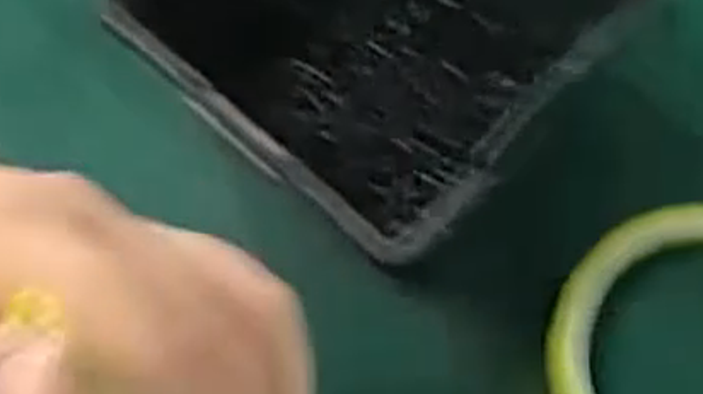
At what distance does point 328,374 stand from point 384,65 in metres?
0.10

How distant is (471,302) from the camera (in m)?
0.37

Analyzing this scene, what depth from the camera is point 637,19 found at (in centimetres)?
33.6

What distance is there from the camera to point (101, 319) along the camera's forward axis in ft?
0.62

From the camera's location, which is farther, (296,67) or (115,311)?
(296,67)

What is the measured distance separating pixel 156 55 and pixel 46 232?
0.446ft

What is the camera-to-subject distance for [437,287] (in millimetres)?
373

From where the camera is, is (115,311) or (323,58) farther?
(323,58)

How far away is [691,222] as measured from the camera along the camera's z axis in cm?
35.9

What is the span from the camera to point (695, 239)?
36.1cm

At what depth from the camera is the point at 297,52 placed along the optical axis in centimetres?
38.3

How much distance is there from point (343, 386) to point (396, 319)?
0.03 m

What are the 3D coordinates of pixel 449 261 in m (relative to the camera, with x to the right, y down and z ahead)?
(0.030, 0.020, 0.374)

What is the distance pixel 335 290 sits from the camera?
37.1 centimetres

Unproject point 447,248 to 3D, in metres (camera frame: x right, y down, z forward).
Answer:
(0.030, 0.016, 0.374)

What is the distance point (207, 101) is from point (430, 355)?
10.8cm

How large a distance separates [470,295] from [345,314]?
0.127 feet

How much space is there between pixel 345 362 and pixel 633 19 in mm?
133

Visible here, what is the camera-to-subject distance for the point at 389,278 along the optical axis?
0.37 m

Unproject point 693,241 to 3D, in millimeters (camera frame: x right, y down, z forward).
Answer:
(103, 13, 362)

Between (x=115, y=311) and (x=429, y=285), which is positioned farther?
(x=429, y=285)
